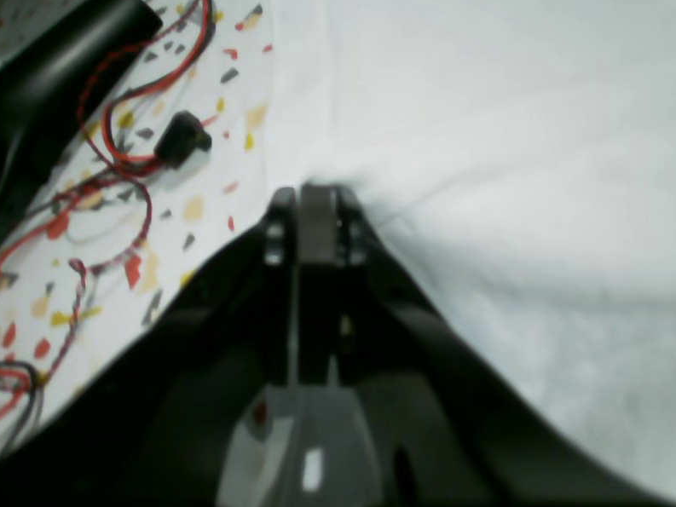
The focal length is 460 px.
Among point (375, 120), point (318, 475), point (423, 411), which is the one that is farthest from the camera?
point (375, 120)

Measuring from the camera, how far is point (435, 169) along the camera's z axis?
0.162 m

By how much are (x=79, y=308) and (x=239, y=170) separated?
9.4 cm

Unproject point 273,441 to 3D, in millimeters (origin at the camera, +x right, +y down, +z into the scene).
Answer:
(-20, 56, 137)

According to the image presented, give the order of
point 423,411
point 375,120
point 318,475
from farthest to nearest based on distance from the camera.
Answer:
point 375,120
point 318,475
point 423,411

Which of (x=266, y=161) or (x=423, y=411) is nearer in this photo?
(x=423, y=411)

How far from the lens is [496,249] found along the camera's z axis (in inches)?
5.62

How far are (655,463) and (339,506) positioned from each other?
0.076 meters

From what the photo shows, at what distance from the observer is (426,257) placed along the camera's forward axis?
0.489 feet

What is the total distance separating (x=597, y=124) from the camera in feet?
0.483

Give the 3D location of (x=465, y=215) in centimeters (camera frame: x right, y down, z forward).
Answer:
(4.1, -1.2, 15.1)

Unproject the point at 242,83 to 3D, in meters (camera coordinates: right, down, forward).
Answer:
(-0.046, -0.082, 0.222)

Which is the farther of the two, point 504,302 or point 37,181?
point 37,181

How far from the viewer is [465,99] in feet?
0.556

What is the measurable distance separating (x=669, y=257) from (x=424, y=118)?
89 mm

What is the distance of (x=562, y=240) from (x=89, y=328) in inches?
7.23

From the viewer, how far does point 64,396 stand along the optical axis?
182mm

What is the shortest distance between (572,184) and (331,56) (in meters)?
0.117

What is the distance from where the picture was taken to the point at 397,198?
6.36 inches

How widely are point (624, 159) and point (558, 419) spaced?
0.077 meters

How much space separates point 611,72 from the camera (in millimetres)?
152

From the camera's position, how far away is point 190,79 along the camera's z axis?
0.238 meters

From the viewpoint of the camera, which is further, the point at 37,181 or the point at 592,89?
the point at 37,181
